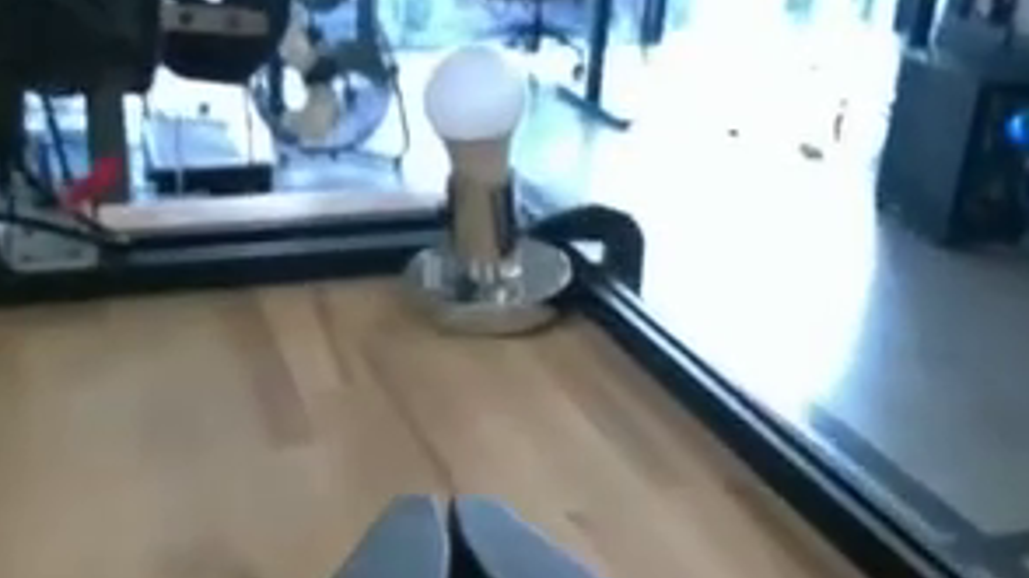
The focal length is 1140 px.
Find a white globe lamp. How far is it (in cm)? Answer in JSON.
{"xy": [470, 99], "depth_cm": 61.5}
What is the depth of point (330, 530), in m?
0.47
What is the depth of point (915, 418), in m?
2.38
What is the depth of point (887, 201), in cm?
351.8
